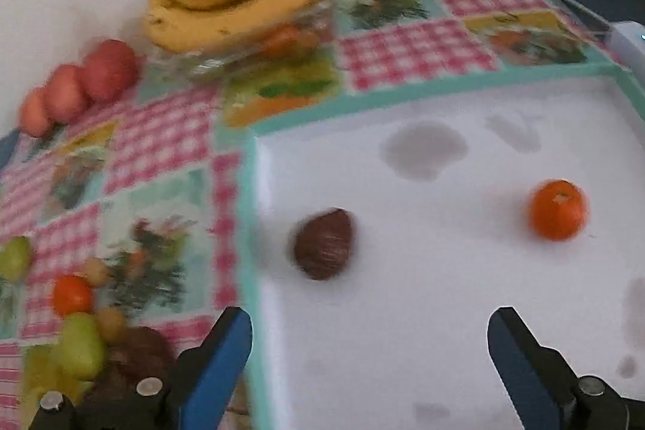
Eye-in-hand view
Query: Which direction, left or right, is a sideways-moving arm going if it passes over the green pear-like fruit @ (81, 351) before the wrinkled dark brown pear-shaped fruit @ (324, 239)?
Result: right
Query: If the image's left-right axis were reversed, which side of the green pear-like fruit @ (81, 351) would the wrinkled dark brown pear-shaped fruit @ (324, 239) be on: right or left?
Result: left
